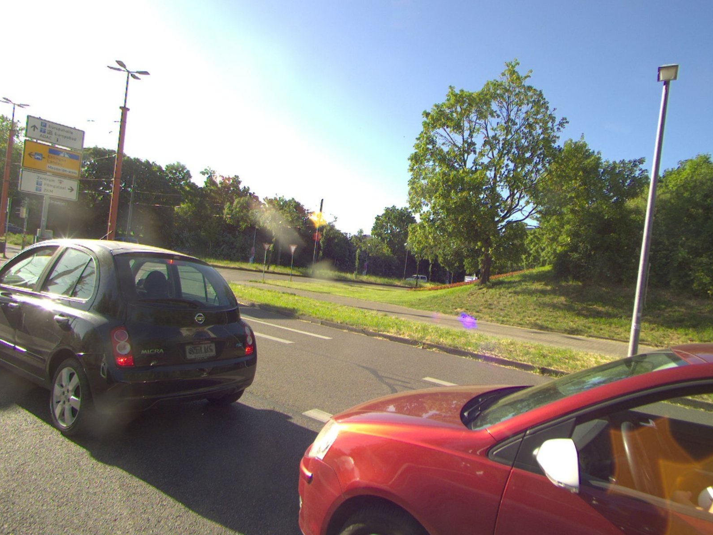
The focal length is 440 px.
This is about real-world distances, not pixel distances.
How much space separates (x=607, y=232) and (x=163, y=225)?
66.6m

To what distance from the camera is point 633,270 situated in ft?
61.7

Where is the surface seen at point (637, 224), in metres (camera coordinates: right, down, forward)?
(12.75, -1.89, 19.52)

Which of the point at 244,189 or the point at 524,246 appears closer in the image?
the point at 524,246

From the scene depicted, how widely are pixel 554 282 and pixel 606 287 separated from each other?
248cm

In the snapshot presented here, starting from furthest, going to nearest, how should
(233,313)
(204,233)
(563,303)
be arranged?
(204,233) → (563,303) → (233,313)

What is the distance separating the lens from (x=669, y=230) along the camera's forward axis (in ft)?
61.1

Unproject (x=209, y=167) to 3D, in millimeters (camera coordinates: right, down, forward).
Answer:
(-25112, -16457, 77177)

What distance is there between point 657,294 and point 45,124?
2749cm

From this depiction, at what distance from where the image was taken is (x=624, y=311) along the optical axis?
663 inches

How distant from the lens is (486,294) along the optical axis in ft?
73.5

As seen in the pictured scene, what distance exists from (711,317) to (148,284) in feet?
59.9

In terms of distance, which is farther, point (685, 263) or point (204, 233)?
point (204, 233)

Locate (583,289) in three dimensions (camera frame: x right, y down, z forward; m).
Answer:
(10.42, 0.96, 19.79)

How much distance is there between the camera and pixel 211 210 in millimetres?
79504

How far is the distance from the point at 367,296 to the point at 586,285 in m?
13.2

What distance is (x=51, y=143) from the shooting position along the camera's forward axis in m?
20.7

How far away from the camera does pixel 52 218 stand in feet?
207

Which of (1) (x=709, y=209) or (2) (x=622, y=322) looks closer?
(2) (x=622, y=322)

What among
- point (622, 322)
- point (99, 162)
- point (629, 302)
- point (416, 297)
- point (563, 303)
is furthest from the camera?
point (99, 162)

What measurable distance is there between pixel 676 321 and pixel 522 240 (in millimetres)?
6823

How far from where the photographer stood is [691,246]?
1723cm

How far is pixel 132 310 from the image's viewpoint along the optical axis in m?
3.62
